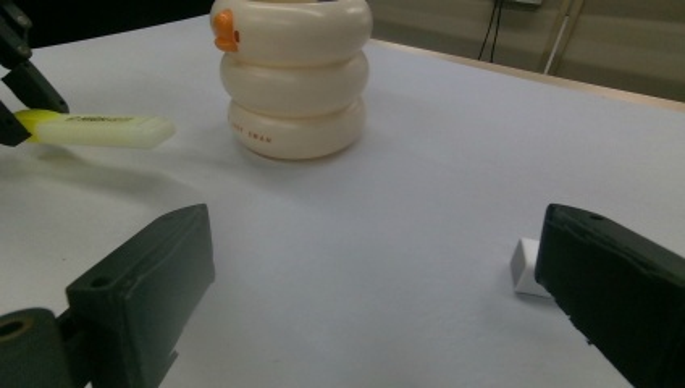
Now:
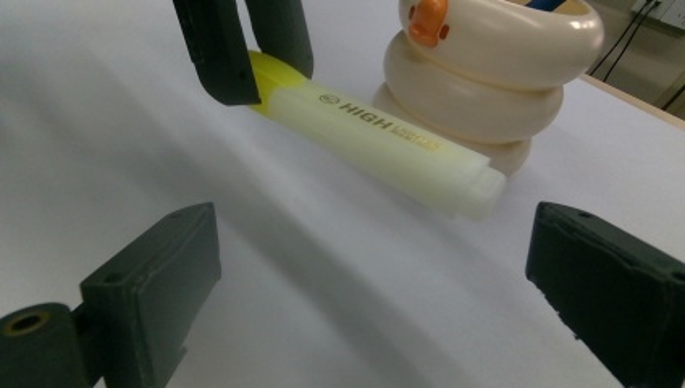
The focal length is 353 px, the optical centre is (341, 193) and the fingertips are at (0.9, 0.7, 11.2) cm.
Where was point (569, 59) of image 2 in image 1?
[348, 32]
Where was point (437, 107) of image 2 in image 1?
[263, 97]
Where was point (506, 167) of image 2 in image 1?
[343, 132]
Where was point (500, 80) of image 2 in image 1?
[298, 62]
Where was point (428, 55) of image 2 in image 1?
[241, 59]
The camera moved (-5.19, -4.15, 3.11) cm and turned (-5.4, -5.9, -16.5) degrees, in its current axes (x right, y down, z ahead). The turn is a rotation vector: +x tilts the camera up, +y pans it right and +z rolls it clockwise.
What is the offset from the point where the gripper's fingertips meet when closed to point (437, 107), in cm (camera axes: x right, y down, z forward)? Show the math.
In image 1: (263, 97)
Lens distortion: small
Corrected for the turn = (263, 97) rotated by (5.4, 5.9, 16.5) degrees = (334, 49)
Shift in x = 334 - 437 = -103 px
Pixels from centre = 334 - 341 = -7 px
Depth = (focal length * move right - pixels from centre * move ahead) / shift = (353 * (-5.19) - (-7) * 3.11) / (-103) = (-1832.07 - (-21.77)) / (-103) = -1810.3 / (-103) = 17.6 cm
Right of the camera = (x - centre x) * depth / focal length = (437 - 341) * 17.6 / 353 = 4.8 cm
Down from the camera = (y - centre y) * depth / focal length = (107 - 193) * 17.6 / 353 = -4.3 cm
Offset = (right, down, depth) - fingertips = (4.8, -4.3, 17.6) - (0.9, 0.7, 11.2) = (3.9, -5.0, 6.4) cm
Is that point where the fingertips would close? no
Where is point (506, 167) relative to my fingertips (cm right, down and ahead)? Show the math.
In image 1: (343, 132)
Lens distortion: small
Corrected for the turn = (343, 132) rotated by (5.4, 5.9, 16.5) degrees = (402, 105)
Shift in x = 402 - 506 = -104 px
Pixels from centre = 402 - 341 = 61 px
Depth = (focal length * move right - pixels from centre * move ahead) / shift = (353 * (-5.19) - 61 * 3.11) / (-104) = (-1832.07 - 189.71) / (-104) = -2021.78 / (-104) = 19.4 cm
Right of the camera = (x - centre x) * depth / focal length = (506 - 341) * 19.4 / 353 = 9.1 cm
Down from the camera = (y - centre y) * depth / focal length = (167 - 193) * 19.4 / 353 = -1.4 cm
Offset = (right, down, depth) - fingertips = (9.1, -1.4, 19.4) - (0.9, 0.7, 11.2) = (8.2, -2.1, 8.2) cm
Is that point where the fingertips would close? no
